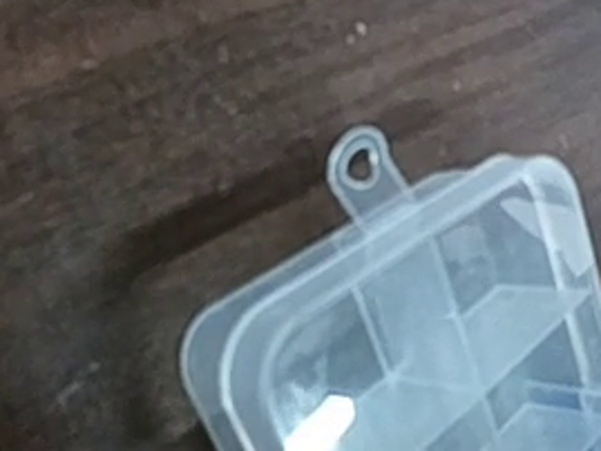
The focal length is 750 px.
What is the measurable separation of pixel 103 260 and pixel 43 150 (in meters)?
0.015

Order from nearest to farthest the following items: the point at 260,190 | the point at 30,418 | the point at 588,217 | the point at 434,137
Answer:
the point at 30,418 < the point at 260,190 < the point at 434,137 < the point at 588,217

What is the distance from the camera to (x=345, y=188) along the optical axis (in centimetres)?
10.9

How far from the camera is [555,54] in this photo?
0.146 meters

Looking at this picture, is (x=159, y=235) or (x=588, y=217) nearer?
(x=159, y=235)

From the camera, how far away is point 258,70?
10.4cm

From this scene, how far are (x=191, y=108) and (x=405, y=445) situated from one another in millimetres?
57

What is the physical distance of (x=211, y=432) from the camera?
0.090m

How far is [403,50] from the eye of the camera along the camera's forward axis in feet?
0.395

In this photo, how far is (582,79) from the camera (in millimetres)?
153

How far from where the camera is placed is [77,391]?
3.45 inches

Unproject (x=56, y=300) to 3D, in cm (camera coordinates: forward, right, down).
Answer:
(8.7, -2.9, 0.9)

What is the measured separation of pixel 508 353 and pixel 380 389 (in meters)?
0.022

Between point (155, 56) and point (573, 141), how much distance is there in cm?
9.3

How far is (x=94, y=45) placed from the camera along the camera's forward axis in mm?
90

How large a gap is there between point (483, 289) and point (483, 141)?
35 mm

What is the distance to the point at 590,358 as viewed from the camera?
11.2cm

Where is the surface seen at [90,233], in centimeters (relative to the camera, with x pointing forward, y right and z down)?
(8.9, -2.6, 0.1)

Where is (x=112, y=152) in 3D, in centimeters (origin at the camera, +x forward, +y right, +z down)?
(9.1, -2.3, -0.9)

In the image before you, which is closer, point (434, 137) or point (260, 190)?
point (260, 190)

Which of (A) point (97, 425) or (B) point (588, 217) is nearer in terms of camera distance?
(A) point (97, 425)

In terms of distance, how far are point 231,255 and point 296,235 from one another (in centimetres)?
1.1

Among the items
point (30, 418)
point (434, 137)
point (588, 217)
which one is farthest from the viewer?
point (588, 217)
